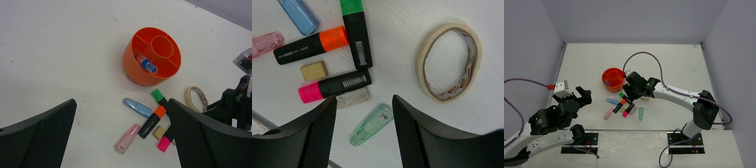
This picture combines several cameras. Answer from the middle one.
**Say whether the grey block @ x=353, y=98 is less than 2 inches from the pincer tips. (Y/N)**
N.

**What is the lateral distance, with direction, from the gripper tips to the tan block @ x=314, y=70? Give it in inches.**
2.8 left

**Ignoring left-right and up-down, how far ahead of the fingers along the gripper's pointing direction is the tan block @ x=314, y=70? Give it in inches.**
3.0

